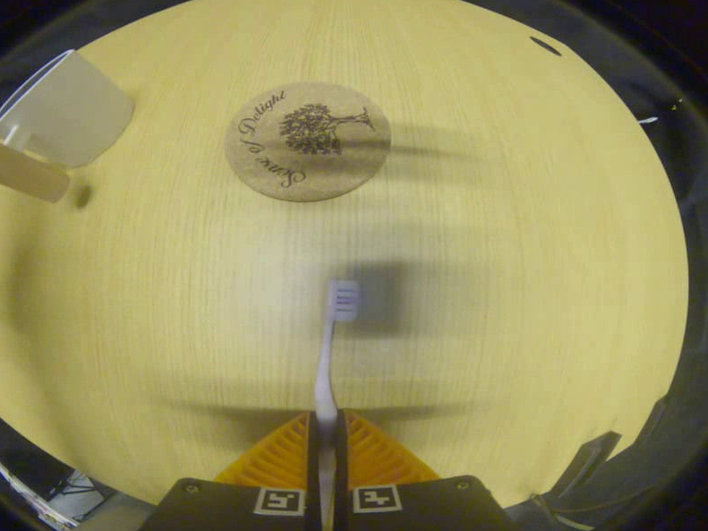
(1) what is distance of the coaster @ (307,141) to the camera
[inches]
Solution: Its depth is about 7 inches.
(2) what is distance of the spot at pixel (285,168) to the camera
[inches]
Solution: Its depth is about 6 inches.
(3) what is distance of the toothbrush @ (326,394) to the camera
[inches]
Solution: Its depth is about 5 inches.
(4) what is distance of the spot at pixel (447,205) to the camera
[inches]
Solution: Its depth is about 7 inches.
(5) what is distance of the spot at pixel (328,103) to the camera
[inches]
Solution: Its depth is about 7 inches.
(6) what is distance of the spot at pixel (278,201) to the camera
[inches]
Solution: Its depth is about 6 inches.
